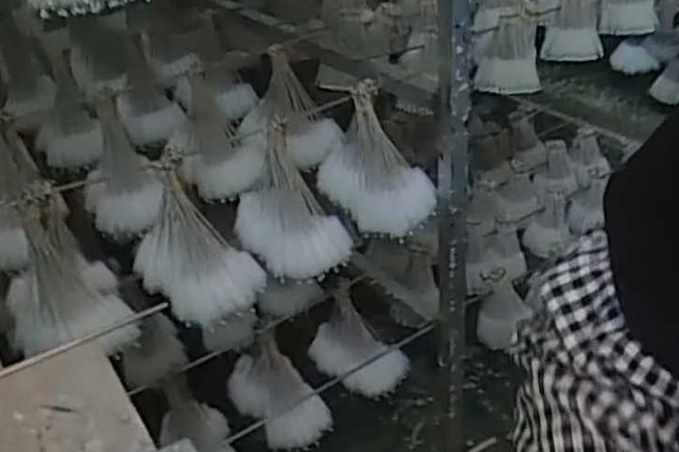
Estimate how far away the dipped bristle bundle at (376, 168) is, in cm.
107.6
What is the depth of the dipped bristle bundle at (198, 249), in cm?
92.3
